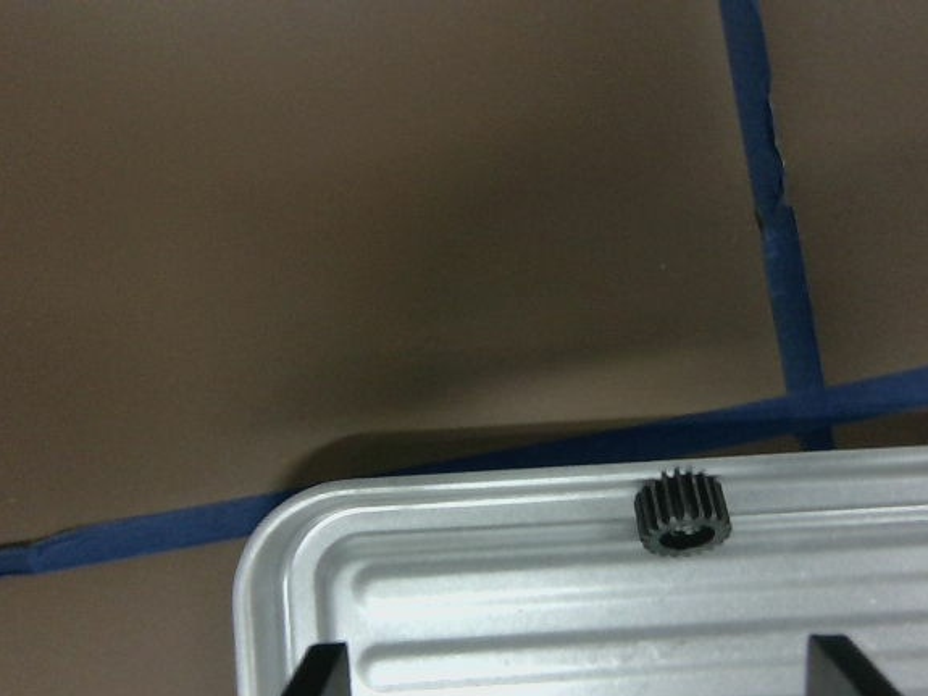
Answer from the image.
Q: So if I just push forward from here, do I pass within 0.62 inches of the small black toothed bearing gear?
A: No.
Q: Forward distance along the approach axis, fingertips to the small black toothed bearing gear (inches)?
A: The small black toothed bearing gear: 0.7 inches.
